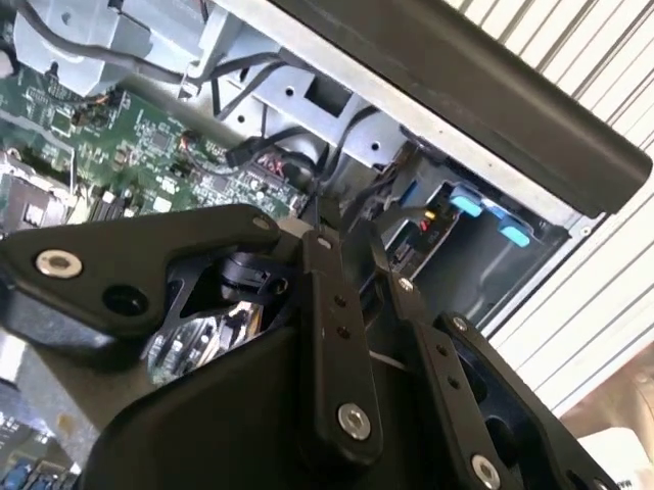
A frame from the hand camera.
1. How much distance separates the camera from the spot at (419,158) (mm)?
249 mm
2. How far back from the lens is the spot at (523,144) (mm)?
177 mm
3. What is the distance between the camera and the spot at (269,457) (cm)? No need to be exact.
6 cm
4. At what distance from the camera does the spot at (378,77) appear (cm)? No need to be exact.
17 cm
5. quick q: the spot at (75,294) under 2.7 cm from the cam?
no
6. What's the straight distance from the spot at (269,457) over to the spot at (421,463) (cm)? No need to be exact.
3 cm
